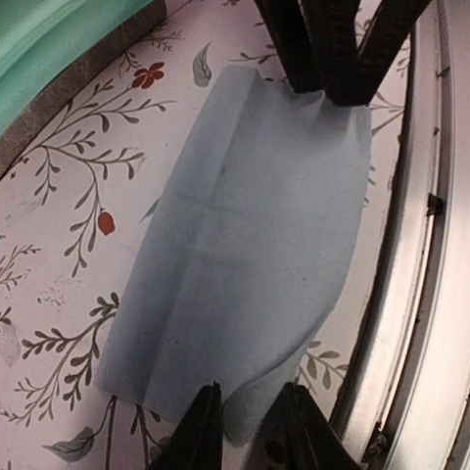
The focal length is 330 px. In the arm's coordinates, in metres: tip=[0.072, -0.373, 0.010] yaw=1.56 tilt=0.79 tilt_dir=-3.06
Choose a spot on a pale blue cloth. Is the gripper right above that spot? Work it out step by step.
Pale blue cloth: pixel (239, 274)
Spot straight below the gripper: (254, 397)
Gap right in the image ≈ -0.005 m
Gap up in the image ≈ 0.040 m
Image right, in the arm's axes = (cos(yaw), sin(yaw)) = (cos(1.56), sin(1.56)) = (0.011, 1.000)
Image up, in the arm's axes = (-sin(yaw), cos(yaw)) = (-1.000, 0.011)
Move = gap right · image right + gap up · image up = -0.005 · (0.011, 1.000) + 0.040 · (-1.000, 0.011) = (-0.040, -0.005) m
Target = tip + move = (0.072, -0.373) + (-0.040, -0.005) = (0.032, -0.378) m
Distance to move = √((-0.040)² + (-0.005)²) = 0.040 m
Lined up (within 0.02 m)? 0.040 ≥ 0.02, so no
